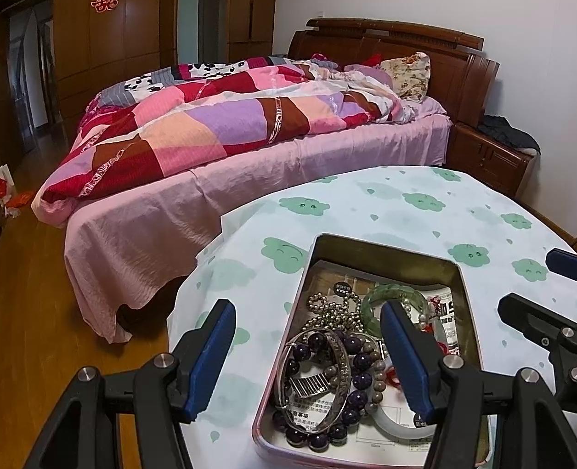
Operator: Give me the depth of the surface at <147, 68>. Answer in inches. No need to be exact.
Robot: Somewhere near 92 inches.
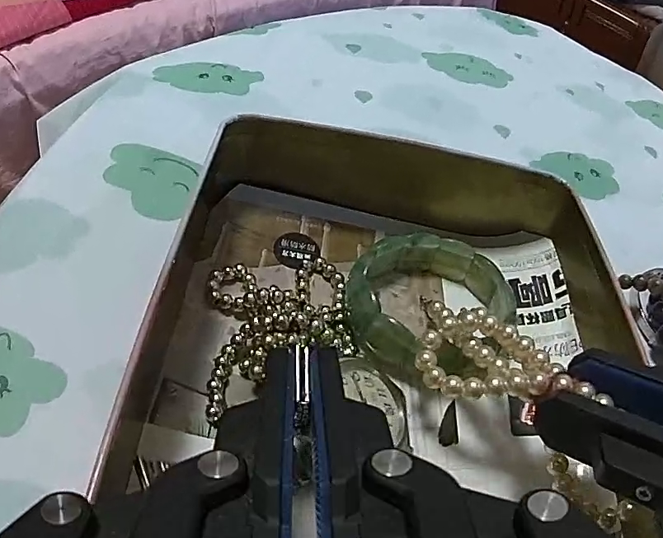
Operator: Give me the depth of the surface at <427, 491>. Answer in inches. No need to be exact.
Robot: Somewhere near 3 inches.
